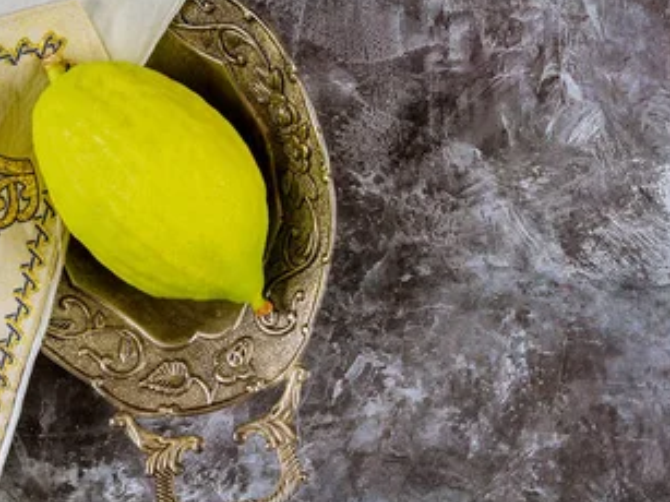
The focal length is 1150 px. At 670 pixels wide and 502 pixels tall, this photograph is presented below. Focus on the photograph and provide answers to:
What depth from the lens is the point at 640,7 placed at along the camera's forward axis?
72 cm

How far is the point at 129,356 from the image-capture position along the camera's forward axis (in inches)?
26.1

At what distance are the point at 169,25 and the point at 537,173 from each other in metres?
0.25

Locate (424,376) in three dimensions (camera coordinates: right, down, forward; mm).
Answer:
(57, 80, 737)

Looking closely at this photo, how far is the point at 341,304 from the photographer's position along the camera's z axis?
2.39ft

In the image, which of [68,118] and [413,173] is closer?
[68,118]

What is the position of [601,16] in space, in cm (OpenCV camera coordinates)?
(17, -15, 72)

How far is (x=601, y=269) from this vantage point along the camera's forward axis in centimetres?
73

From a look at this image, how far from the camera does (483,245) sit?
73 centimetres

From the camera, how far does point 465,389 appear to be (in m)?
0.74

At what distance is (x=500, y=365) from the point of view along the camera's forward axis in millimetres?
740

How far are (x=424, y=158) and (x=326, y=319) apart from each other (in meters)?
0.12

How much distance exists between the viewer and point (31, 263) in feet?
2.08

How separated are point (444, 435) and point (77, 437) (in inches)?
9.1

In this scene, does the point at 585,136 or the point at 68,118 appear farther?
the point at 585,136

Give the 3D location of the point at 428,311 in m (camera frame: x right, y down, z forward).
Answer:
(0.06, 0.04, 0.73)

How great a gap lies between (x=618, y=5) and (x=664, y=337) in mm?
215

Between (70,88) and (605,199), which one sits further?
(605,199)

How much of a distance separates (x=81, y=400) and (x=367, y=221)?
0.21 m

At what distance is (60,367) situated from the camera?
0.72 meters

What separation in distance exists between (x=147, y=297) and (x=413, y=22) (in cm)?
24
